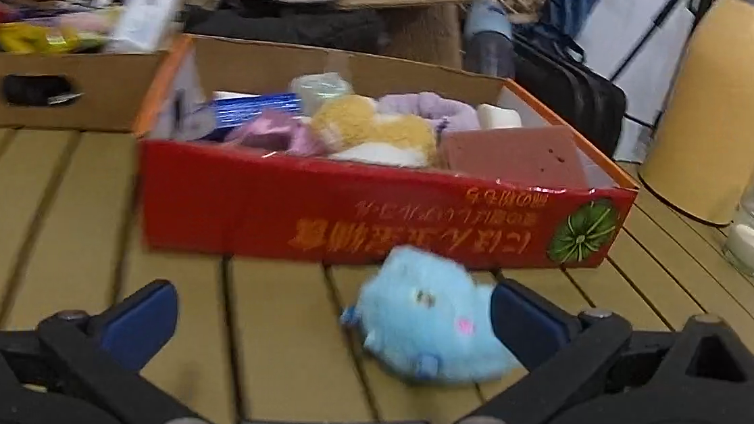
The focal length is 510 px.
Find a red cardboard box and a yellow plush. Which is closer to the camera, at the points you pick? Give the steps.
Red cardboard box: pixel (209, 195), depth ≈ 25.7 cm
Yellow plush: pixel (348, 122), depth ≈ 36.0 cm
Depths: 25.7 < 36.0
Answer: red cardboard box
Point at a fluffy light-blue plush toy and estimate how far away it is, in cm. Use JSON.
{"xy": [423, 315], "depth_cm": 21.9}
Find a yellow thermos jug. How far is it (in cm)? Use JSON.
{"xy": [723, 107], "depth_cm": 42.0}
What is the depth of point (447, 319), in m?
0.218
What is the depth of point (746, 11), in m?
0.392
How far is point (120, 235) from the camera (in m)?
0.279
